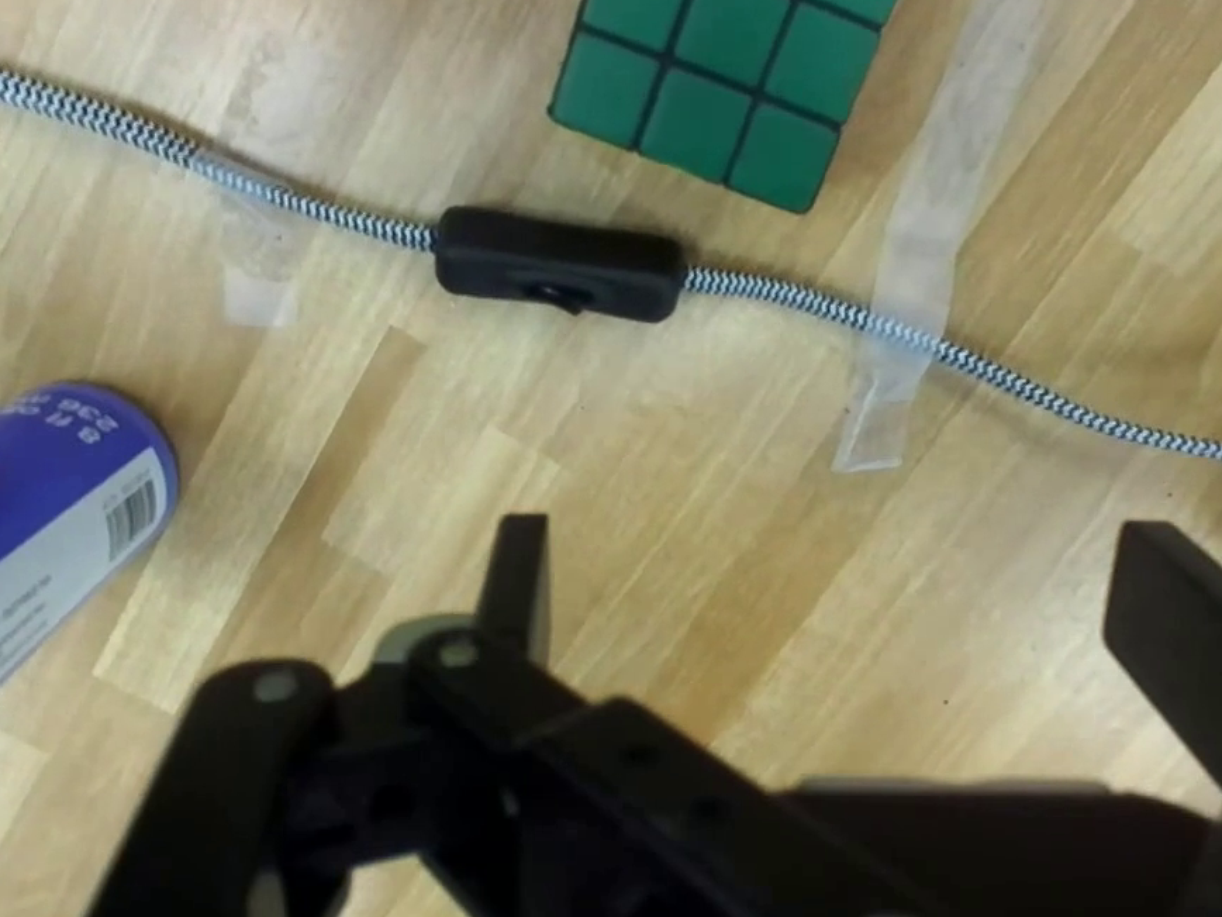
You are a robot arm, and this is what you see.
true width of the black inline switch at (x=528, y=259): 0.02 m
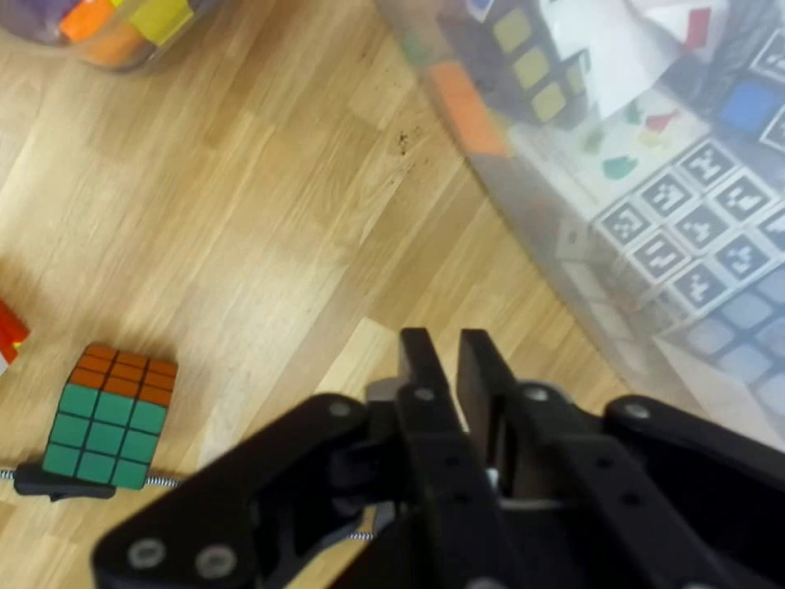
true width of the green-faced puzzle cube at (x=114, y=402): 0.05 m
